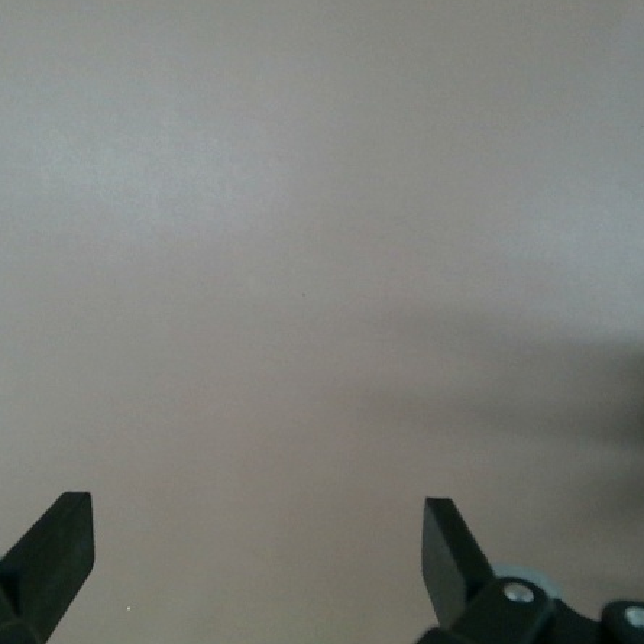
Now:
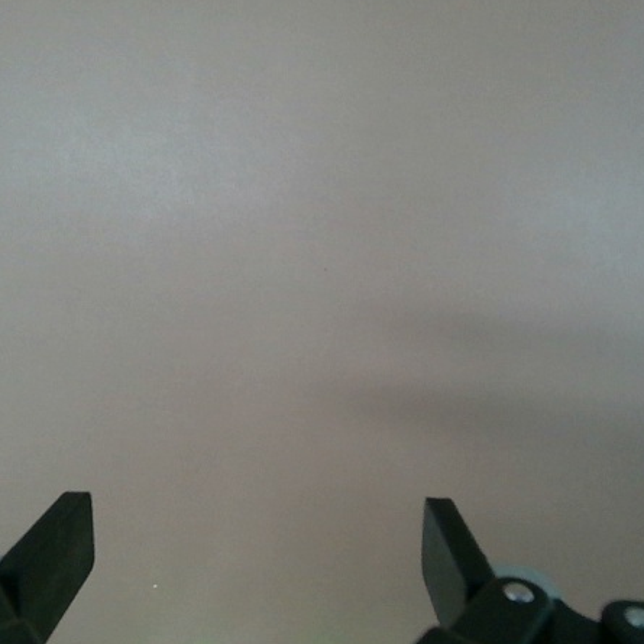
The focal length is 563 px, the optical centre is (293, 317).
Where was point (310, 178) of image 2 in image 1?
[289, 203]
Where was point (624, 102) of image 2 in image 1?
[604, 131]
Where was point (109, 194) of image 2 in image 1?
[89, 215]
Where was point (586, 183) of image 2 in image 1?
[566, 211]
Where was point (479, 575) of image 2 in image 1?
on the gripper
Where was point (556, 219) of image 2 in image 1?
[535, 247]
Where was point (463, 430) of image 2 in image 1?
[441, 457]
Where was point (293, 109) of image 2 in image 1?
[273, 134]
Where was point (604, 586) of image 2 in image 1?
hidden
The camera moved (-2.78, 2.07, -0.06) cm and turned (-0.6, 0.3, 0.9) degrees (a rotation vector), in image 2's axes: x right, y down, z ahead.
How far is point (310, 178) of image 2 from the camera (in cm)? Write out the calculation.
Match in image 1: (289, 203)
Lens distortion: small
With the camera's turn undone = (289, 203) rotated by (0.6, -0.3, -0.9) degrees = (284, 197)
Disparity in x = 284 - 310 = -26 px
Pixels from centre = 284 - 293 = -9 px
Depth = (focal length · move right - pixels from centre · move ahead) / disparity = (563 · (-2.78) - (-9) · (-0.06)) / (-26) = (-1565.14 - 0.54) / (-26) = -1565.68 / (-26) = 60.2 cm
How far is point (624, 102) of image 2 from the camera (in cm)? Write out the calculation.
Match in image 1: (604, 131)
Lens distortion: small
With the camera's turn undone = (604, 131) rotated by (0.6, -0.3, -0.9) degrees = (598, 120)
Disparity in x = 598 - 624 = -26 px
Pixels from centre = 598 - 293 = 305 px
Depth = (focal length · move right - pixels from centre · move ahead) / disparity = (563 · (-2.78) - 305 · (-0.06)) / (-26) = (-1565.14 - (-18.3)) / (-26) = -1546.84 / (-26) = 59.5 cm
